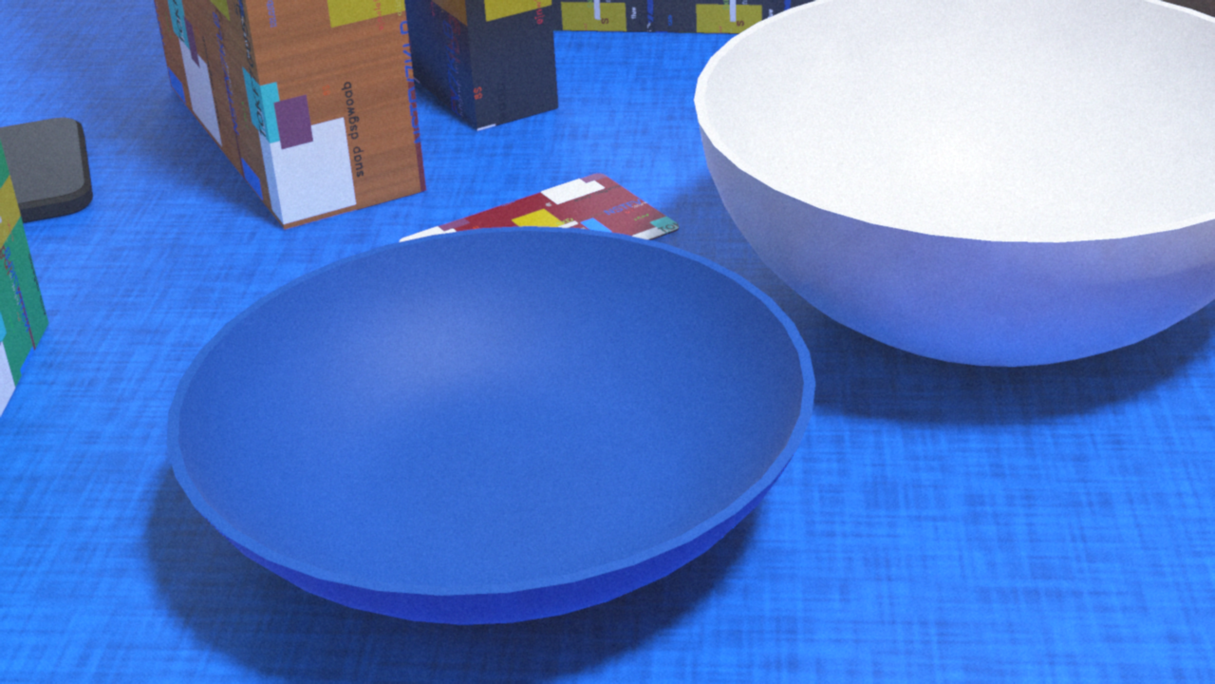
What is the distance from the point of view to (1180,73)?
57.0cm

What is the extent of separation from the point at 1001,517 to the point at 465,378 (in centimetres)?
16.3

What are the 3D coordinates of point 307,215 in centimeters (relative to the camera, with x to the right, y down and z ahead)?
(-10.9, -4.6, 61.8)

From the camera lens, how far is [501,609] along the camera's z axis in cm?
39.1

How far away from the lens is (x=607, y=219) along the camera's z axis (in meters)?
0.611

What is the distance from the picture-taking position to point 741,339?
19.21 inches

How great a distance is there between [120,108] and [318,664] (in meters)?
0.364

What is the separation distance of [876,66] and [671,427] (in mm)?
182

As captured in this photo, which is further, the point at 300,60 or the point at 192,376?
the point at 300,60

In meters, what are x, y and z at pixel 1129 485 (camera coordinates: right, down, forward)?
(0.143, 0.040, 0.470)

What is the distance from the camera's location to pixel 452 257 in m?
0.524

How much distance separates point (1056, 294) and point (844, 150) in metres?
0.156

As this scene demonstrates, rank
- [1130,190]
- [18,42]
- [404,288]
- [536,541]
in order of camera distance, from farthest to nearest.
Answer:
[18,42]
[1130,190]
[404,288]
[536,541]

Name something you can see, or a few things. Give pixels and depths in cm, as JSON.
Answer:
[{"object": "bowl", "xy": [975, 161], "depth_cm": 60.2}]

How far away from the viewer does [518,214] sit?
0.618 meters

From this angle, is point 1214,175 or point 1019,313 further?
point 1214,175

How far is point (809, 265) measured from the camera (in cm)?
48.4

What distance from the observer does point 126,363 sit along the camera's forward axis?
1.797 ft
